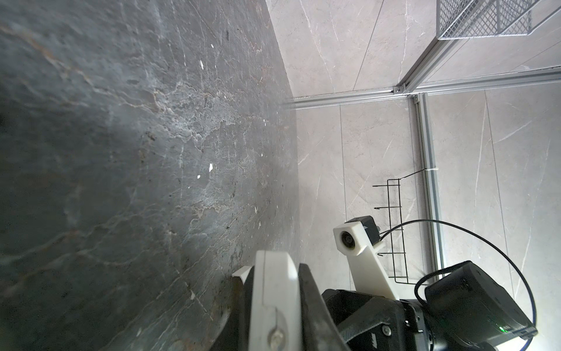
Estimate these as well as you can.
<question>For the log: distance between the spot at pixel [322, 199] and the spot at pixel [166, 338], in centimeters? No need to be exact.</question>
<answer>73 centimeters.</answer>
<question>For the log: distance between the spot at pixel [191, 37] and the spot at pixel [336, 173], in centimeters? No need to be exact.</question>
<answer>73 centimeters.</answer>
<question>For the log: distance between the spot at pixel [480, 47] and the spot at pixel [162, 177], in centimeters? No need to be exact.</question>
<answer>82 centimeters.</answer>
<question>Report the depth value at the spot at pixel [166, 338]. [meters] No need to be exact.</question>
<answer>0.10 meters.</answer>
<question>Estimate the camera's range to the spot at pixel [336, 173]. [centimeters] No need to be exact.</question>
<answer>79 centimeters.</answer>
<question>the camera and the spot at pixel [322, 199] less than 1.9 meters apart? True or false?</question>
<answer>True.</answer>
